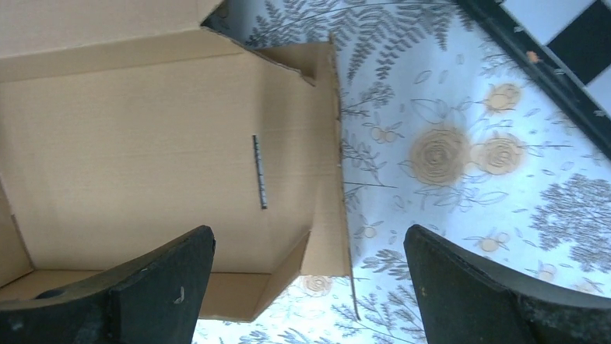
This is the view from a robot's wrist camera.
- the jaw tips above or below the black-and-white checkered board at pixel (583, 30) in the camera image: below
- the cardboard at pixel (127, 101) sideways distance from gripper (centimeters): left 15.2
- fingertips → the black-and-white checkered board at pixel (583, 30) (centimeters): 19.9
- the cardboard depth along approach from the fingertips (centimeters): 15.3
